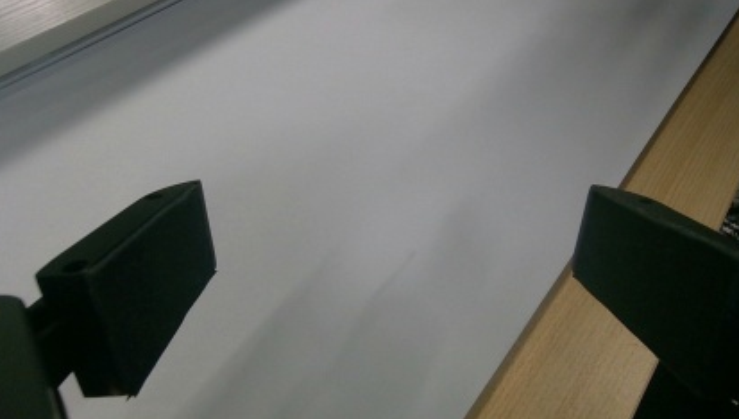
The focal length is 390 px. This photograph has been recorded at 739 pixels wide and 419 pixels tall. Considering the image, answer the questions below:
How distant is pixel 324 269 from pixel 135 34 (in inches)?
6.63

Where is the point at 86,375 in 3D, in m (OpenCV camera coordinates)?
(-0.048, 0.028, 0.065)

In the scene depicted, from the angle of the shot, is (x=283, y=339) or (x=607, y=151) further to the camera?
(x=607, y=151)

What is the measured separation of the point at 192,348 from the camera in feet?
0.406

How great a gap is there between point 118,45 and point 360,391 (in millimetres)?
204

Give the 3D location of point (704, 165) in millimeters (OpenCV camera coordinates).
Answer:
(155, -20, 180)

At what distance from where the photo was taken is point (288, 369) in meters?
0.122

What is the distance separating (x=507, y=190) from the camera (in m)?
0.162

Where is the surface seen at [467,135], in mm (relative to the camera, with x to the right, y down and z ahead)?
(45, -34, 178)

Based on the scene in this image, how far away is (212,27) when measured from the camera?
20.9 centimetres

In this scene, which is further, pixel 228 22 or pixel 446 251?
pixel 228 22

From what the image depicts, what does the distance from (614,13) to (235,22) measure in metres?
0.226

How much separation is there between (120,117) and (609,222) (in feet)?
0.628

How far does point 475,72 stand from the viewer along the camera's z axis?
0.657ft

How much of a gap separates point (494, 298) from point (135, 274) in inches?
4.41

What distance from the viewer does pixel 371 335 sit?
12.9 centimetres

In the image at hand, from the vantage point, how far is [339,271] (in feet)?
0.459

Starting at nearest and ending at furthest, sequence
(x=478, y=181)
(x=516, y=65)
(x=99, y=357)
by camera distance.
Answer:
(x=99, y=357) → (x=478, y=181) → (x=516, y=65)

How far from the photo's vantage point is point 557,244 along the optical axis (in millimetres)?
150

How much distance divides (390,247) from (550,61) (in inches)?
5.69

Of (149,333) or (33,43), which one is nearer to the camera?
(149,333)

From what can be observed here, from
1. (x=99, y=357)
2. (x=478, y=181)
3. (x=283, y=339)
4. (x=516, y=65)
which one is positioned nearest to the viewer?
(x=99, y=357)

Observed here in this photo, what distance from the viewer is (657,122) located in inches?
7.45
